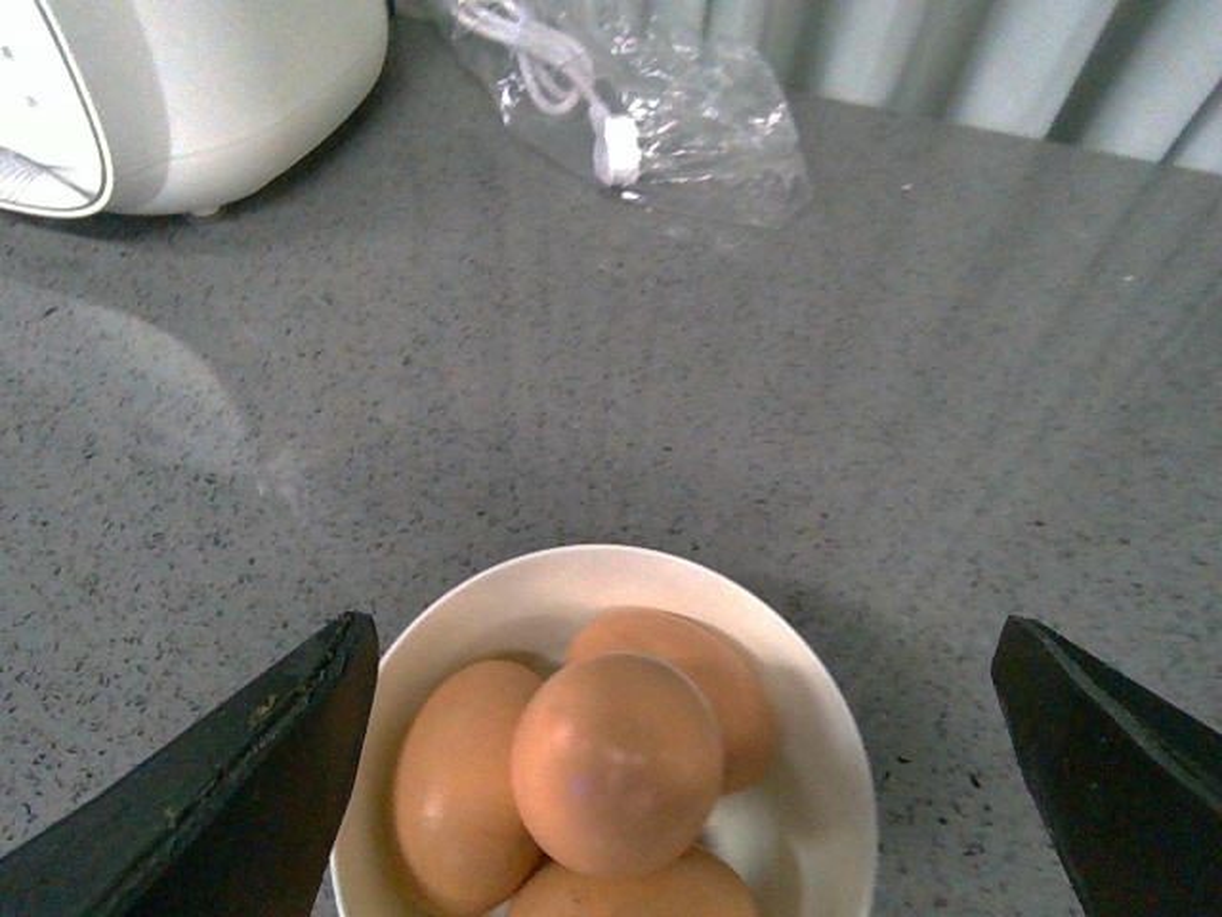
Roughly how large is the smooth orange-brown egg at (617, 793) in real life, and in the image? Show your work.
Physical size ≈ 4.1 cm
Edges: (617, 654), (617, 875)
Size in the image = 875 − 654 = 221 px
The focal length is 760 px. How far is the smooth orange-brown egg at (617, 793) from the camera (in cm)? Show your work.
Distance from the camera = focal length × physical size ÷ size in the image = 760 × 4.1 ÷ 221 = 14.1 cm
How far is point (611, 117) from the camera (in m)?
0.371
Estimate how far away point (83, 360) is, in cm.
29.0
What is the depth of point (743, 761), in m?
0.184
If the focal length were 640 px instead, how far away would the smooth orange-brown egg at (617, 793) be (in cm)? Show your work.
Distance from the camera = focal length × physical size ÷ size in the image = 640 × 4.1 ÷ 221 = 11.9 cm
